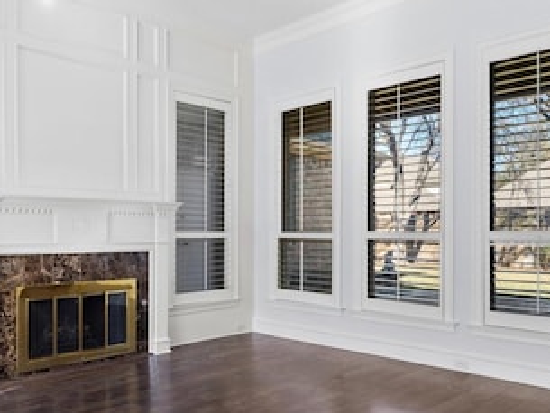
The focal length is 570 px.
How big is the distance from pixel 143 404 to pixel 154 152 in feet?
7.94

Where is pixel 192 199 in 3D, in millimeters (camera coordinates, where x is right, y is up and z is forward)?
(-823, 68, 5556)

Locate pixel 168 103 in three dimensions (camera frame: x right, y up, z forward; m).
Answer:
(-1.00, 0.96, 5.31)

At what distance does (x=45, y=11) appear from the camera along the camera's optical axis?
14.7 ft

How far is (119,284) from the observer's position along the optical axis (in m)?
4.78

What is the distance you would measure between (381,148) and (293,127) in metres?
1.09

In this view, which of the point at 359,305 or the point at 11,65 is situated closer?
the point at 11,65

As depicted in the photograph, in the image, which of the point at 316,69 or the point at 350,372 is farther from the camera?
the point at 316,69

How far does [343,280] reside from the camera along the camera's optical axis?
5314 mm

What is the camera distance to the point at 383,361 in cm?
479

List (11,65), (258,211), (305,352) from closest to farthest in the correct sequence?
(11,65), (305,352), (258,211)

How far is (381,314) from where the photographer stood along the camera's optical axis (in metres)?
5.03

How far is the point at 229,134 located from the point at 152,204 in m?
1.34

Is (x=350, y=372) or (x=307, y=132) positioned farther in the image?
(x=307, y=132)

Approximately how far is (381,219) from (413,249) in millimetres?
416

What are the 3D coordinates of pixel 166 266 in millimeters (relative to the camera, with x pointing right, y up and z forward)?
(-989, -541, 5105)

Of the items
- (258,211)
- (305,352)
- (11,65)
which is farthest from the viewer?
(258,211)

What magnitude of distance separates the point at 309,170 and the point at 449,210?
5.16 ft

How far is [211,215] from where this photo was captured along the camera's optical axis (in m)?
5.77

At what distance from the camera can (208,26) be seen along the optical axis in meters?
5.66

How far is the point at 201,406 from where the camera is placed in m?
3.51

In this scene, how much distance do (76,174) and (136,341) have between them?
5.04 feet

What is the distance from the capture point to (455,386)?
4.07m
